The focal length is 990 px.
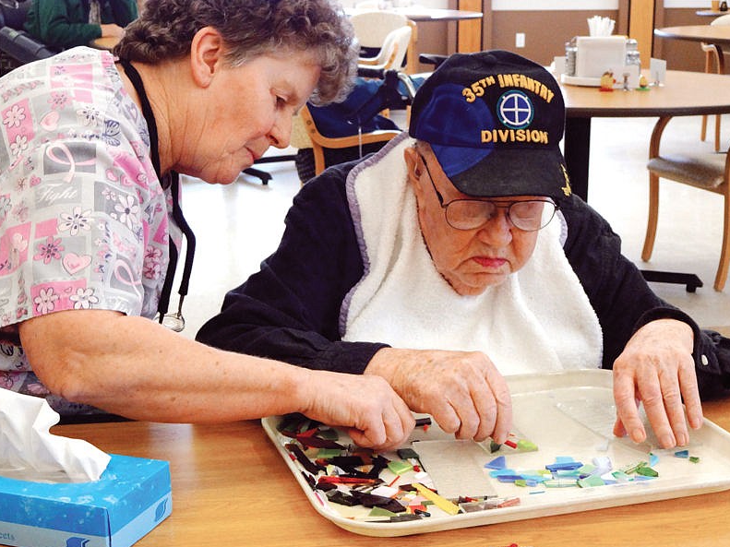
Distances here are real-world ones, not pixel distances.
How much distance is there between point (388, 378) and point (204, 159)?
41cm

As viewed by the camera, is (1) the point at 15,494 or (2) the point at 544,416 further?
(2) the point at 544,416

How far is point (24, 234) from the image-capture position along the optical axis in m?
1.08

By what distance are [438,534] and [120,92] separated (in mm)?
678

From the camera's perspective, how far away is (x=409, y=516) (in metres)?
1.03

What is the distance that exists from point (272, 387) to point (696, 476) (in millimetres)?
507

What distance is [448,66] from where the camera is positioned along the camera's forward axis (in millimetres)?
1496

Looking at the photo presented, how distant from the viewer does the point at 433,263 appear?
167 cm

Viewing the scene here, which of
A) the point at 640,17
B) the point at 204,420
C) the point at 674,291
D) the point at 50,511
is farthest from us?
the point at 640,17

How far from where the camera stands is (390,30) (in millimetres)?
6981

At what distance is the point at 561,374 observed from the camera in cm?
145

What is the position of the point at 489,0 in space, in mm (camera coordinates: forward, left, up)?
(10512, -1317, 2888)

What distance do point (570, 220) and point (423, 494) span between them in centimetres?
76

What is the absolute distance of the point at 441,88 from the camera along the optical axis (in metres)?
1.47

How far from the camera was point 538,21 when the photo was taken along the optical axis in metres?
10.7

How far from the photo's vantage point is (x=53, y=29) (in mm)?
6595

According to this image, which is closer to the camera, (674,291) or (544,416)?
(544,416)

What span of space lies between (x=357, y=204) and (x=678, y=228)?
4.28m

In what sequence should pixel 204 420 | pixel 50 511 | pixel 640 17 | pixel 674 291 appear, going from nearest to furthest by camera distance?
pixel 50 511
pixel 204 420
pixel 674 291
pixel 640 17

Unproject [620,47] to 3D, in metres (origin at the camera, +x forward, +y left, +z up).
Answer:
(4.06, -1.05, 0.93)

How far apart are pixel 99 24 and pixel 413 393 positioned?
592 centimetres

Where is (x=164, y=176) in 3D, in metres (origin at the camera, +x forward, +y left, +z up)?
(1.47, 0.29, 0.14)

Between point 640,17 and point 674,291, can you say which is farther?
point 640,17
